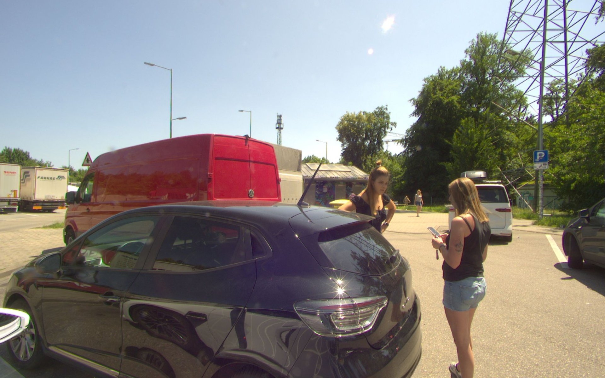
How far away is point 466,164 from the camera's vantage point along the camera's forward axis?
32.6m

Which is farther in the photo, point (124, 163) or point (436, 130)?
point (436, 130)

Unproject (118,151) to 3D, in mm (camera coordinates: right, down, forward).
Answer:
(-4123, -938, 6902)

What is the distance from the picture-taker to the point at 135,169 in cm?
627

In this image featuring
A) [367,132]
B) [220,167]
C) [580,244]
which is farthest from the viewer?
[367,132]

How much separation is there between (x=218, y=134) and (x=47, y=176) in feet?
103

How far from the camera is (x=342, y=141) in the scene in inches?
2549

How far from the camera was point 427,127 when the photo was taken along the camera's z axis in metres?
50.5

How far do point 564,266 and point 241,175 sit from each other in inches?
278

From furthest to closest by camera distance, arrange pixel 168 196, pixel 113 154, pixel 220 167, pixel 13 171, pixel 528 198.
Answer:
pixel 528 198, pixel 13 171, pixel 113 154, pixel 168 196, pixel 220 167

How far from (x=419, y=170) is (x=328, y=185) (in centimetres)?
2880

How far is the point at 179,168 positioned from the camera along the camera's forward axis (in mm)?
5352

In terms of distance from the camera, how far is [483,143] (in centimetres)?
3031

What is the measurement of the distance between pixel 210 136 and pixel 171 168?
41.4 inches

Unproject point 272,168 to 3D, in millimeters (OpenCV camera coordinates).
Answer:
(-606, -507, 6135)

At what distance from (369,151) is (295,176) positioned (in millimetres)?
56093

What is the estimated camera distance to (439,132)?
5213 centimetres

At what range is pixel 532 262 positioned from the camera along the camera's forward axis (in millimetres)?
6975

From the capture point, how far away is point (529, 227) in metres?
14.6

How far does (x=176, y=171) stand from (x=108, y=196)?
2662mm

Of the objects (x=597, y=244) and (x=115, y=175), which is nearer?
(x=597, y=244)

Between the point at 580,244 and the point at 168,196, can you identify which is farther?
the point at 580,244

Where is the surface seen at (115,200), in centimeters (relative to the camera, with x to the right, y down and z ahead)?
(-404, 13, 666)
